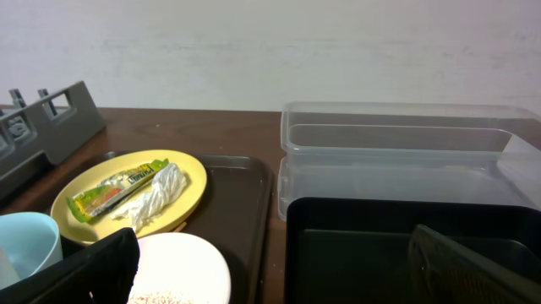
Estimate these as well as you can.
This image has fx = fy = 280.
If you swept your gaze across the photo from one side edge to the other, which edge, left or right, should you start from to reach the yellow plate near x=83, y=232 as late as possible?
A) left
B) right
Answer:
B) right
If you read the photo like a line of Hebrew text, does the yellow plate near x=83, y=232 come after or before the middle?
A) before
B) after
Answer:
B) after
